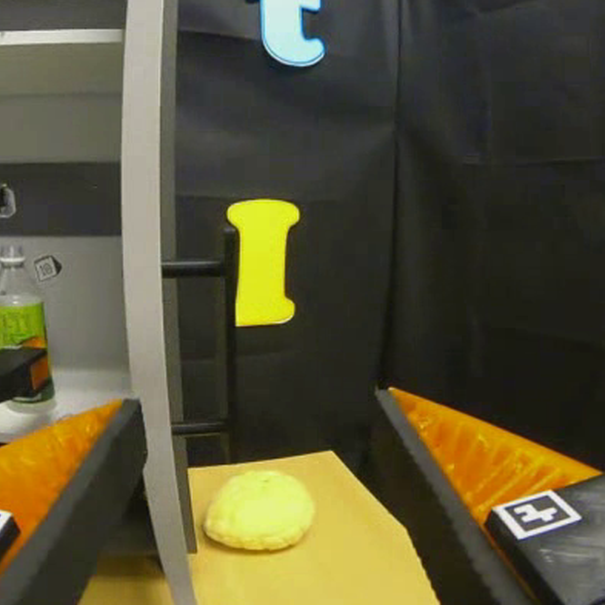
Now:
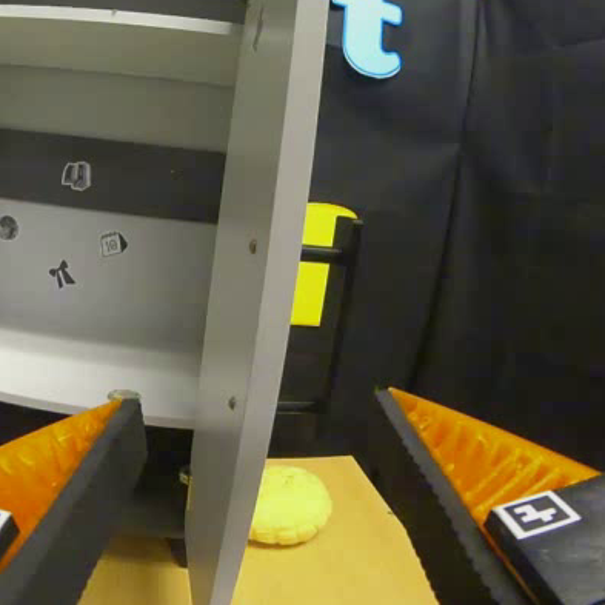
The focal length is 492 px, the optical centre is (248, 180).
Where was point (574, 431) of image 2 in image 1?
[556, 405]
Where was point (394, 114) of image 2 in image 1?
[323, 101]
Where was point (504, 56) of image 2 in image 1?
[429, 29]
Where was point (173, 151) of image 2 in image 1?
[92, 166]
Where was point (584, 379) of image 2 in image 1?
[556, 348]
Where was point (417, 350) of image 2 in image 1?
[382, 337]
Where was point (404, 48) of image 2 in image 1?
[326, 33]
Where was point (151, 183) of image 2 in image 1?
[77, 202]
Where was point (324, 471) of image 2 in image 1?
[302, 473]
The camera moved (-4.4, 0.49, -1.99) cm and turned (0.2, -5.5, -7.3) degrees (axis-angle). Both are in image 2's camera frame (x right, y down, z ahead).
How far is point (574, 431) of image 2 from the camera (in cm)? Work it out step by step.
Match in image 1: (556, 405)
Lens distortion: too large to triangulate
Depth by eye ≈ 68.5 cm
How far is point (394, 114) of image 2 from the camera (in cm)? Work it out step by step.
Match in image 1: (323, 101)
Lens distortion: too large to triangulate
Depth by eye ≈ 118.4 cm
